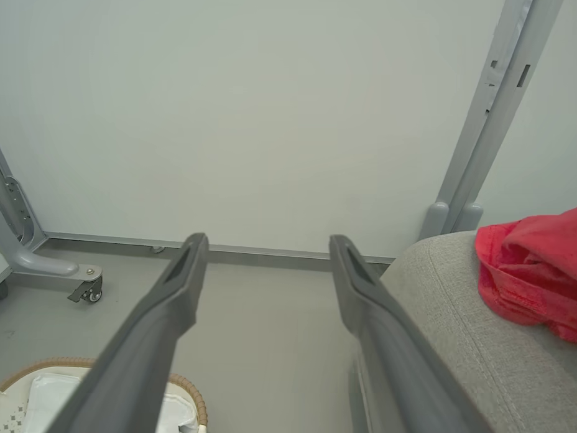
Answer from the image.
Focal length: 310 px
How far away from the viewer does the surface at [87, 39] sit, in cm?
49.2 cm
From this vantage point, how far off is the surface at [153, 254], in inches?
31.9 in
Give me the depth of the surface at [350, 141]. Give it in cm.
59.1 cm
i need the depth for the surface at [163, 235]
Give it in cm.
72.8 cm
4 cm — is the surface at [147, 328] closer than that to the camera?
No
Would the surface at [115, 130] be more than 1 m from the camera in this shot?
No
